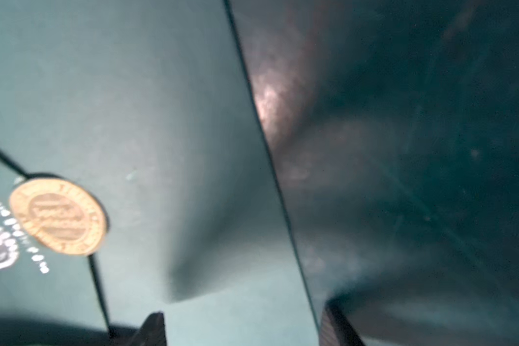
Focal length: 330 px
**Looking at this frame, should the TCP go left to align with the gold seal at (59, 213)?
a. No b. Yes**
b

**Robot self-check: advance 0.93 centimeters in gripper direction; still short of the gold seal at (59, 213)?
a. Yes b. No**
a

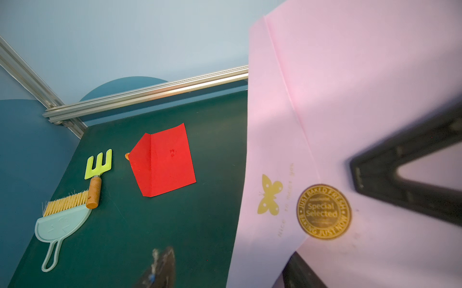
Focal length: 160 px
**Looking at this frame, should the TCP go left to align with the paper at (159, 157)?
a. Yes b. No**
a

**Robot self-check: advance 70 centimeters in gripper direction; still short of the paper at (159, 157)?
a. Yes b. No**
b

